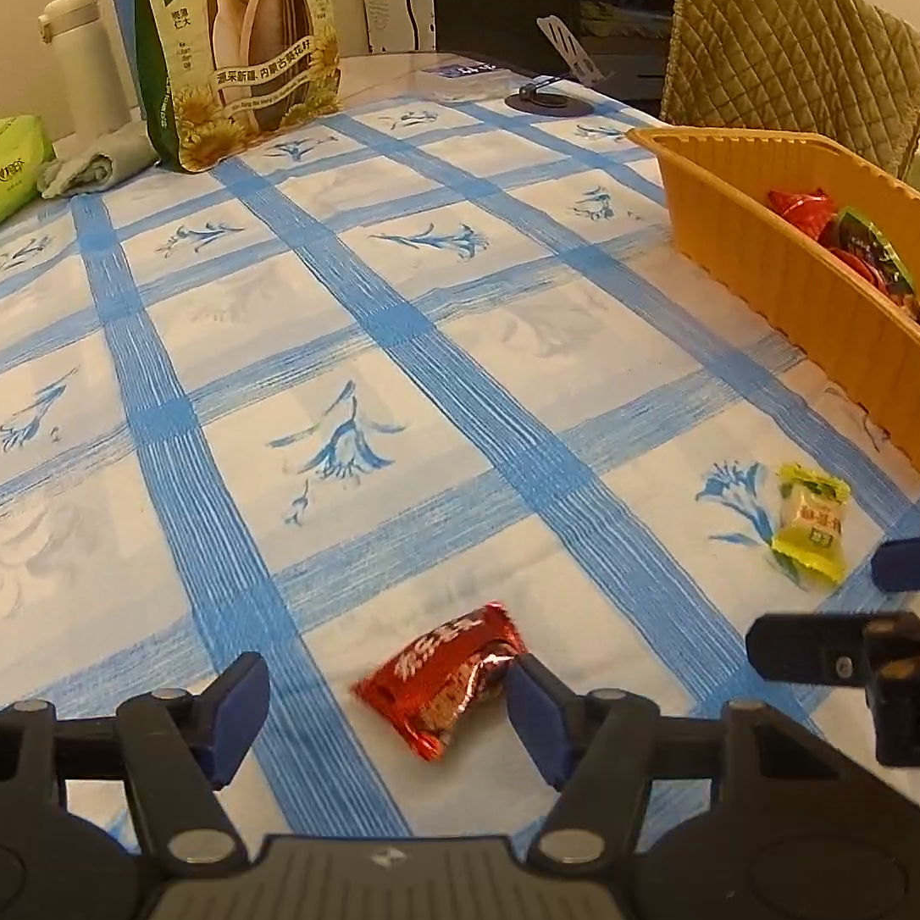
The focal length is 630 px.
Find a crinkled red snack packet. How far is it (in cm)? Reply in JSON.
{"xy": [453, 665], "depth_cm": 16.9}
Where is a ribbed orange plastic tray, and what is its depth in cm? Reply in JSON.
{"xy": [886, 363], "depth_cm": 20.1}
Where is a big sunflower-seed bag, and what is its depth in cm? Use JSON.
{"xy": [236, 58], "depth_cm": 40.5}
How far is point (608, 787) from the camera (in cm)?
7.0
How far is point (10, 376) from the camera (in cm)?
30.0
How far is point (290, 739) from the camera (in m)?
0.17
